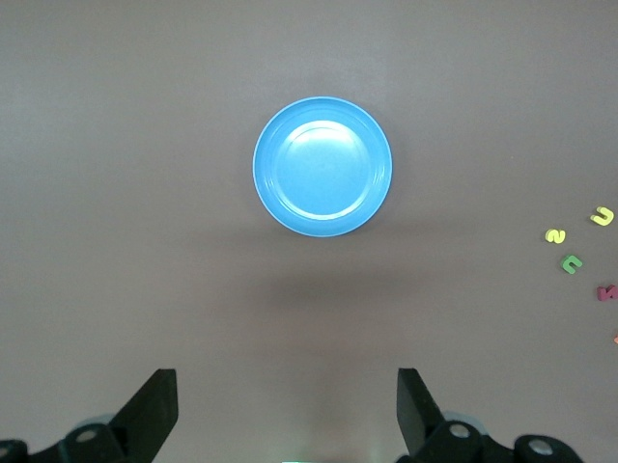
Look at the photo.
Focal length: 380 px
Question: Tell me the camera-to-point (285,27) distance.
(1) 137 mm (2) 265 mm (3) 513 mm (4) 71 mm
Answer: 3

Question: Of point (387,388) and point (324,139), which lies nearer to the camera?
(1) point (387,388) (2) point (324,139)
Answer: 2

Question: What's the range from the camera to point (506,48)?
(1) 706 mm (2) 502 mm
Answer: 2

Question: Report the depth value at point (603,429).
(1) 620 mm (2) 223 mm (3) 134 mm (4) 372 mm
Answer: 1

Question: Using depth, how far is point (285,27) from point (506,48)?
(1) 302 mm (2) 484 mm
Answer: 1

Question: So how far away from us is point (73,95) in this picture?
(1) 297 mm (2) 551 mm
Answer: 2

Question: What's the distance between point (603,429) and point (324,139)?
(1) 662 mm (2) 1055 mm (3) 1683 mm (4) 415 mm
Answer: 1

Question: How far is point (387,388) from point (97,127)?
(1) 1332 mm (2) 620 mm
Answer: 2

